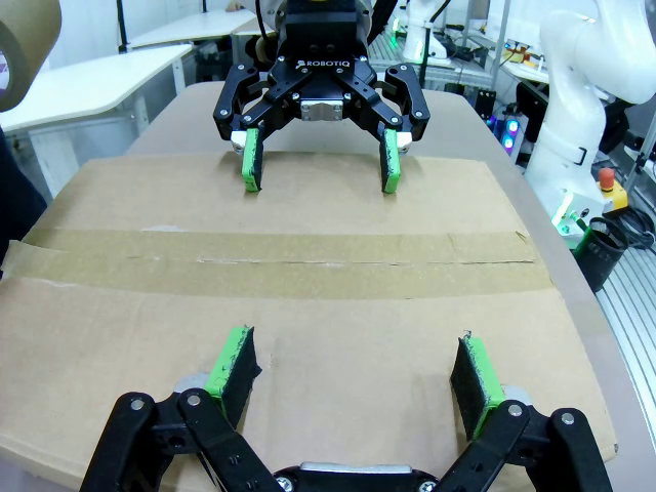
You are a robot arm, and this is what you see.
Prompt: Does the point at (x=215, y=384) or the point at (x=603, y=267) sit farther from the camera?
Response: point at (x=603, y=267)

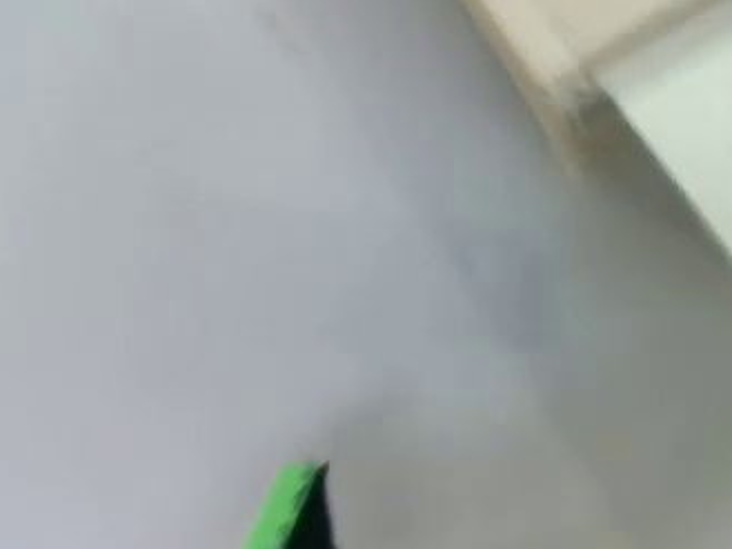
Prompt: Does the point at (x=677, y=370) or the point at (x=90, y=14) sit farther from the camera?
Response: point at (x=90, y=14)

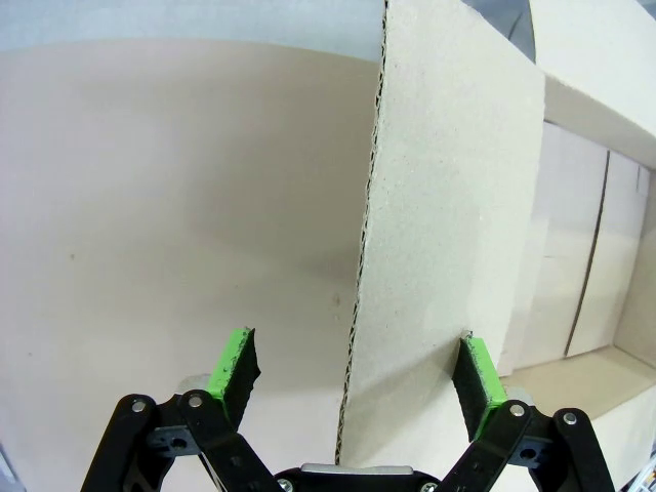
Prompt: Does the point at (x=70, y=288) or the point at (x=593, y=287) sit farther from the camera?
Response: point at (x=593, y=287)

